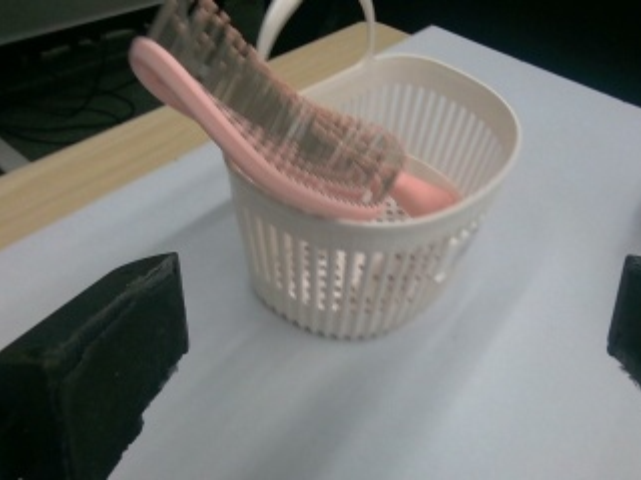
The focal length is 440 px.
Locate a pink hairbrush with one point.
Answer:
(275, 129)

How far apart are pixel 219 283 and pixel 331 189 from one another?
0.139m

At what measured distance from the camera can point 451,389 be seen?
0.232 m

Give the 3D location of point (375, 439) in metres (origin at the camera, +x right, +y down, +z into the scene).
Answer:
(0.028, 0.099, 0.214)

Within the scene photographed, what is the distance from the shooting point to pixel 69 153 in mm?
381

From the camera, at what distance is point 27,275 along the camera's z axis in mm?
275

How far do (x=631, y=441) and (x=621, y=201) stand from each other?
0.210 meters

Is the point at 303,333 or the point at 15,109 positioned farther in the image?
the point at 15,109

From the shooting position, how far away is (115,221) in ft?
1.000

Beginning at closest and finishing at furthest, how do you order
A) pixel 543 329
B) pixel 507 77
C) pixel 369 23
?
1. pixel 369 23
2. pixel 543 329
3. pixel 507 77

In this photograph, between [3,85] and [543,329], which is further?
[3,85]

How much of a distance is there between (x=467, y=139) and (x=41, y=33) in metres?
1.596

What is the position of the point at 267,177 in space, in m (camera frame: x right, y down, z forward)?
(-0.015, -0.019, 0.131)

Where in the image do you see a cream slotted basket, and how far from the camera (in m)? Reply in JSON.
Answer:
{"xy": [375, 249], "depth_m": 0.179}

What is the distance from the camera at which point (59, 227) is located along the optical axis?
0.299 metres

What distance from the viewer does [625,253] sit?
302 mm

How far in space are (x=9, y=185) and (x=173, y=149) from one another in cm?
12.3

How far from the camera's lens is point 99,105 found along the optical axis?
62.11 inches

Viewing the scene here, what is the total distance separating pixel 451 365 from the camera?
240 mm
